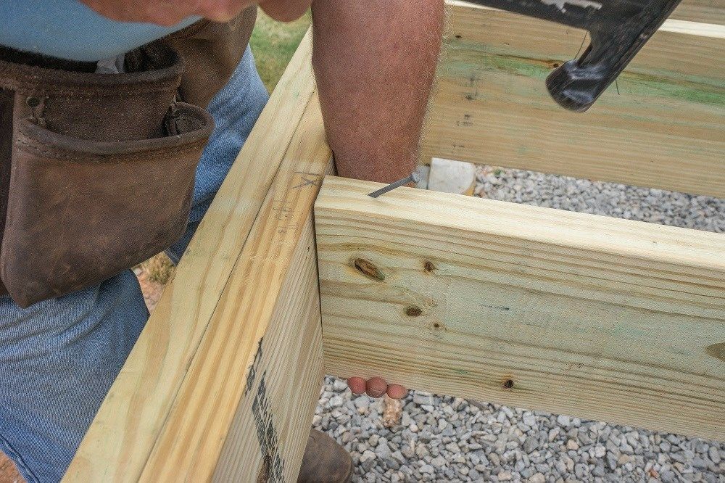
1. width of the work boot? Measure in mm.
95 millimeters.
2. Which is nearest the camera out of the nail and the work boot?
The nail.
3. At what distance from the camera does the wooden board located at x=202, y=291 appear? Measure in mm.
899 millimeters.
